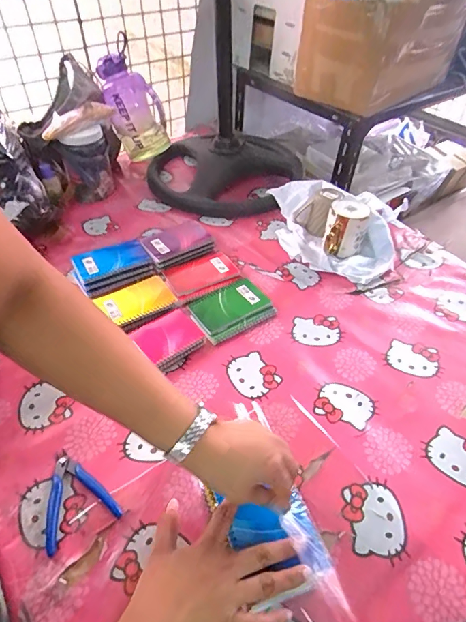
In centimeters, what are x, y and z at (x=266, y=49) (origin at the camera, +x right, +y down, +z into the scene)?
(8.8, -69.9, 108.9)

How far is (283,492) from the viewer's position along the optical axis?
403 millimetres

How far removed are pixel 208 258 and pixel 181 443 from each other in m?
0.484

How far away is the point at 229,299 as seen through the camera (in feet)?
2.389

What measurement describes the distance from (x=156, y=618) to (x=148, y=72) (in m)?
1.183

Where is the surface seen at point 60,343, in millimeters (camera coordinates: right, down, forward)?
(-149, 28, 352)

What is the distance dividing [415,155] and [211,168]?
70.9cm

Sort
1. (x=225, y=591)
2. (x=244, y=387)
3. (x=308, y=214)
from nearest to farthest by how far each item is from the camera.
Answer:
1. (x=225, y=591)
2. (x=244, y=387)
3. (x=308, y=214)

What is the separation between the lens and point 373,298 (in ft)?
2.464

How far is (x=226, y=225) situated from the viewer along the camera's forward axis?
92.0 centimetres

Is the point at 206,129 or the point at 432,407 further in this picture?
the point at 206,129

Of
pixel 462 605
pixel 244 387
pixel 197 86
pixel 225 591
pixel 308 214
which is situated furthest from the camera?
pixel 197 86

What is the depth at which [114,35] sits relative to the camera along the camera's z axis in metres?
0.979

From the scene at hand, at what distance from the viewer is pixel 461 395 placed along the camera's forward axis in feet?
1.977

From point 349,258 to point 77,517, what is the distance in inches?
24.82

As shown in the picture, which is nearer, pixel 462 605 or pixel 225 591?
pixel 225 591

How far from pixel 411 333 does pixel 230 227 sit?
0.437 m

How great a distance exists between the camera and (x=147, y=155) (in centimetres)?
108.0

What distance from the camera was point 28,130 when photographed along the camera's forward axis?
87.8 centimetres

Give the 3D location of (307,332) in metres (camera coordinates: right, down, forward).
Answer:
(0.127, 0.037, 0.694)

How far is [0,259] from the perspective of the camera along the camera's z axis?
0.308m

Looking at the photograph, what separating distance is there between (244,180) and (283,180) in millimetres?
99
